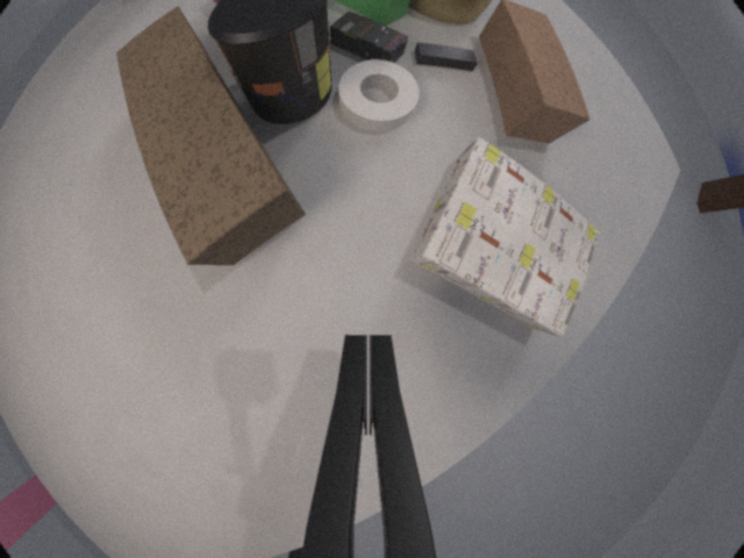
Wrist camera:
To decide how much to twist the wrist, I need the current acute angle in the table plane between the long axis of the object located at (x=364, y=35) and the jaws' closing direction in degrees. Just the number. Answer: 32
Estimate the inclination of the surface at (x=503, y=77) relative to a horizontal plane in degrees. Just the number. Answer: 90
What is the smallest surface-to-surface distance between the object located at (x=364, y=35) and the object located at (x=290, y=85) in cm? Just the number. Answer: 3.2
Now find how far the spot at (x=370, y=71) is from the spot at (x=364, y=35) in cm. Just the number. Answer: 4.0
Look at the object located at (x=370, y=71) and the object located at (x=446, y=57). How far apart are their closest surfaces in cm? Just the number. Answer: 2.8
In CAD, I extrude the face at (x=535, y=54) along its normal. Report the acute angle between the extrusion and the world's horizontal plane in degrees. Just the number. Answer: 89
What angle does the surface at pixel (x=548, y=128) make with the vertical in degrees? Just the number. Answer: 0
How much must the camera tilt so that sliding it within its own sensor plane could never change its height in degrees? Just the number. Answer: 5
